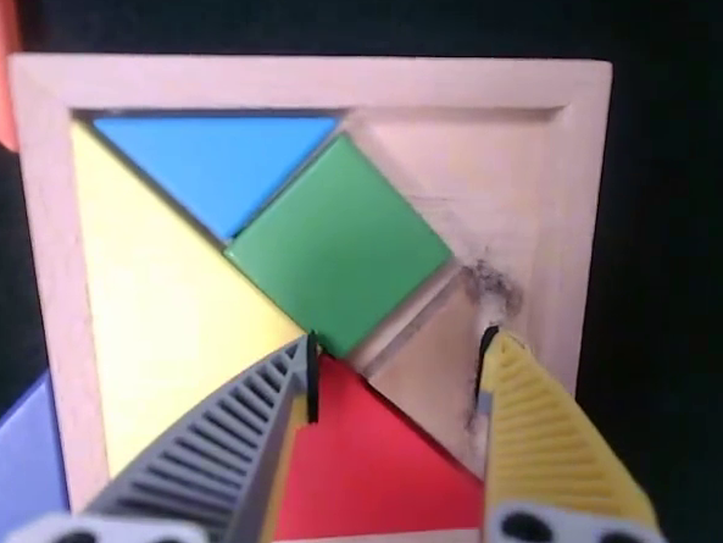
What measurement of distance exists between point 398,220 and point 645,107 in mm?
62

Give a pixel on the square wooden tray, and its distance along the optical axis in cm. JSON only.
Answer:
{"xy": [309, 78], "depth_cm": 11.0}

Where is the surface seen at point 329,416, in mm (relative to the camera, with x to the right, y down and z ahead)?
(-8, 35, 133)

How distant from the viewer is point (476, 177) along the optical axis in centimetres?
12.4

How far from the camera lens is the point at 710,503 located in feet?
0.513

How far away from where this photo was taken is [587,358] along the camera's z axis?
141 millimetres

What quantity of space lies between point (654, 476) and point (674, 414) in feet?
0.062

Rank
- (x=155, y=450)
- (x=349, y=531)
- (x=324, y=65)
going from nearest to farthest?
(x=155, y=450) → (x=324, y=65) → (x=349, y=531)

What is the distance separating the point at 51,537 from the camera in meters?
0.068

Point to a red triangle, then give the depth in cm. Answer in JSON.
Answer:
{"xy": [357, 460], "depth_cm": 13.7}

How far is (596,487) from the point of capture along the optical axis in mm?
84

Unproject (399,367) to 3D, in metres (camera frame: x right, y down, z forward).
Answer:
(0.009, 0.023, 0.134)

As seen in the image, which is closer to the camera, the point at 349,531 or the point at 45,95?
the point at 45,95

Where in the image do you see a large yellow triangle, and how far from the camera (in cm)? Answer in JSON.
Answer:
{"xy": [162, 299], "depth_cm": 11.8}

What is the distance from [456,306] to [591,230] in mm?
35

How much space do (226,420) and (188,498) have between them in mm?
17

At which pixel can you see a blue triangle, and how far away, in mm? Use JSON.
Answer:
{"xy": [216, 153], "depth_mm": 112}

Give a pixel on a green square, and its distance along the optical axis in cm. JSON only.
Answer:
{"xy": [339, 245], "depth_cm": 11.8}

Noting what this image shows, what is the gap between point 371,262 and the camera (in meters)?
0.119

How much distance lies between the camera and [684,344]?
143 millimetres

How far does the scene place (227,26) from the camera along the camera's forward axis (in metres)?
0.112

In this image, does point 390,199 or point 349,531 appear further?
point 349,531
